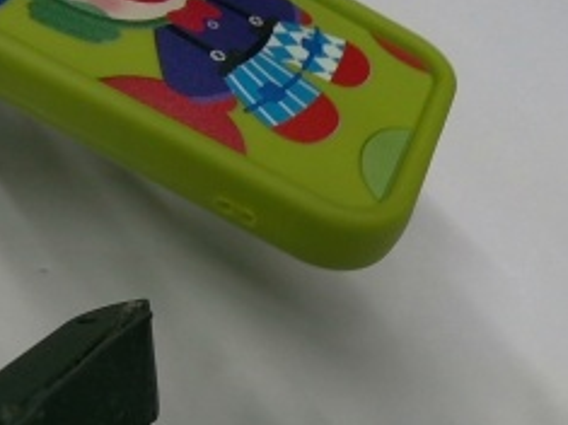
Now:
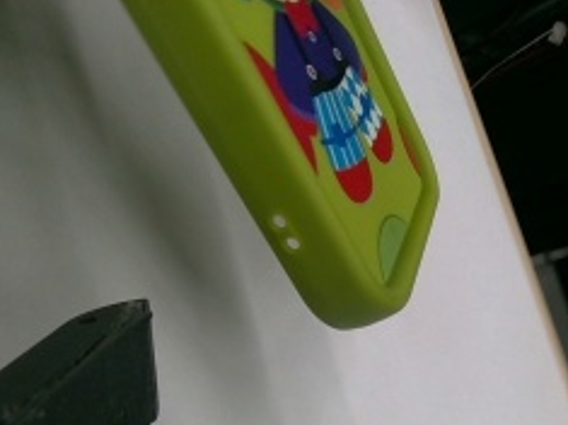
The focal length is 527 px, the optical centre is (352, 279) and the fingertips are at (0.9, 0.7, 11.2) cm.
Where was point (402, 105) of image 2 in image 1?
[374, 19]
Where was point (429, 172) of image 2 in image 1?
[437, 64]
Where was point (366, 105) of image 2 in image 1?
[313, 45]
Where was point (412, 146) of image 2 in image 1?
[404, 49]
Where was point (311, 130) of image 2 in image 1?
[226, 106]
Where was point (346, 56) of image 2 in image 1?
[271, 16]
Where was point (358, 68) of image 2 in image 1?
[294, 17]
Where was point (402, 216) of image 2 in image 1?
[400, 123]
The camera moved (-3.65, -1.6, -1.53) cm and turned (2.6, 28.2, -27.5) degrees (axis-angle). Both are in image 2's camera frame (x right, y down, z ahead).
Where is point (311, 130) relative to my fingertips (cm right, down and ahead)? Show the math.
Match in image 1: (226, 106)
Lens distortion: small
Without the rotation = (226, 106) rotated by (-2.6, -28.2, 27.5) degrees = (29, -21)
Parallax in x = 29 - 311 = -282 px
Pixels from centre = 29 - 352 = -323 px
Depth = (focal length * move right - pixels from centre * move ahead) / parallax = (527 * (-3.65) - (-323) * (-1.53)) / (-282) = (-1923.55 - 494.19) / (-282) = -2417.74 / (-282) = 8.6 cm
Right of the camera = (x - centre x) * depth / focal length = (311 - 352) * 8.6 / 527 = -0.7 cm
Down from the camera = (y - centre y) * depth / focal length = (130 - 279) * 8.6 / 527 = -2.4 cm
Offset = (right, down, depth) - fingertips = (-0.7, -2.4, 8.6) - (0.9, 0.7, 11.2) = (-1.6, -3.1, -2.6) cm
Would the fingertips close on that exact spot? no
